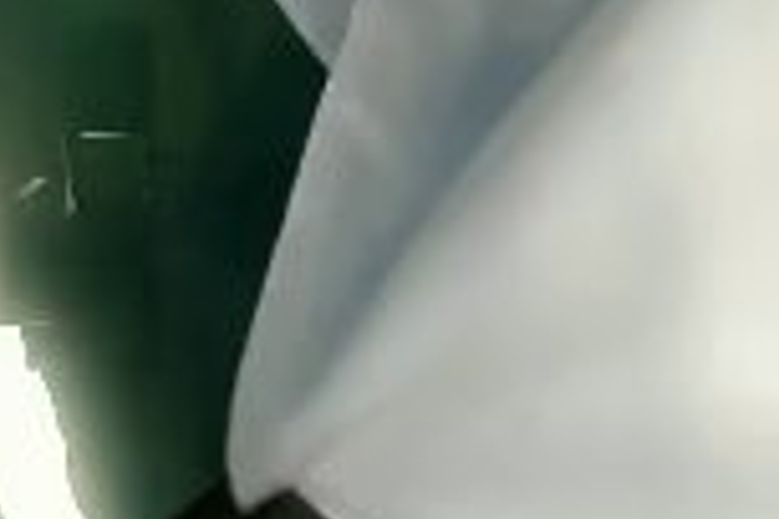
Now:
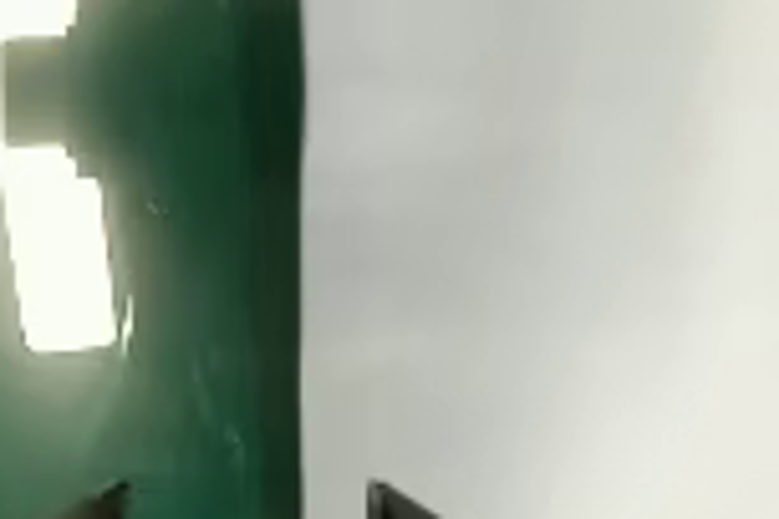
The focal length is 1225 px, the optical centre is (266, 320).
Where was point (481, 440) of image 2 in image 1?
out of view
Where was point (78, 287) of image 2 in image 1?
out of view
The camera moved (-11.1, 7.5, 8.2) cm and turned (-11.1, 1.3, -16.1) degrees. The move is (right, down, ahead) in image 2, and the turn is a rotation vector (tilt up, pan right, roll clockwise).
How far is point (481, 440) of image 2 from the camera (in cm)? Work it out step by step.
In image 1: out of view, so can't triangulate
Depth: about 26.1 cm
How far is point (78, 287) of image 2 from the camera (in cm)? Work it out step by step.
In image 1: out of view, so can't triangulate
Depth: about 24.2 cm
